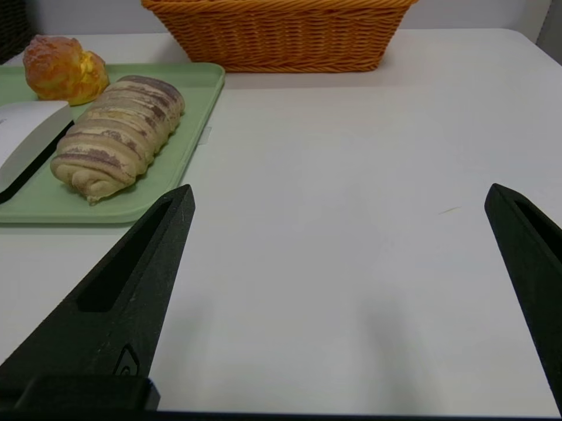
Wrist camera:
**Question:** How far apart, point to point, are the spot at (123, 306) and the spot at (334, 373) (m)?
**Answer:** 0.133

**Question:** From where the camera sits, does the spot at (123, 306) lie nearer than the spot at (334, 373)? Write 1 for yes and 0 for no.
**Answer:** 1

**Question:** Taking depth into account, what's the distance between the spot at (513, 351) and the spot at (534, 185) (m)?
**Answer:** 0.145

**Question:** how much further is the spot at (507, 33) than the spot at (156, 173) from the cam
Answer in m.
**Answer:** 0.193

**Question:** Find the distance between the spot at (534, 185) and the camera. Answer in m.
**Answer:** 0.269

